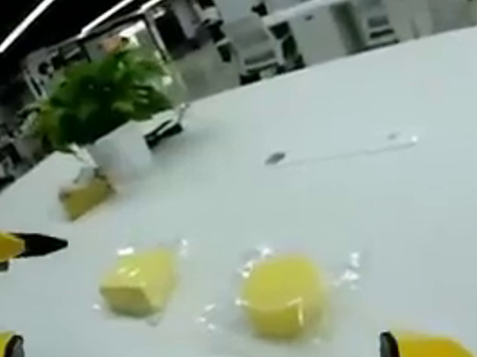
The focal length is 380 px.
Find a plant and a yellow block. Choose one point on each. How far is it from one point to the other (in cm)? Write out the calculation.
Plant: at (112, 90), depth ~ 88.4 cm
Yellow block: at (282, 295), depth ~ 31.6 cm
Offset across the image ~ 41.7 cm
Depth offset = 88.4 - 31.6 = 56.8 cm
Distance = sqrt(offset across the image**2 + depth offset**2) = sqrt(41.7**2 + 56.8**2) = 70.5 cm
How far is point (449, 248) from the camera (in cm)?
30.0
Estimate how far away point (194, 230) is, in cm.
57.1
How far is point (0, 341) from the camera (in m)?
0.094
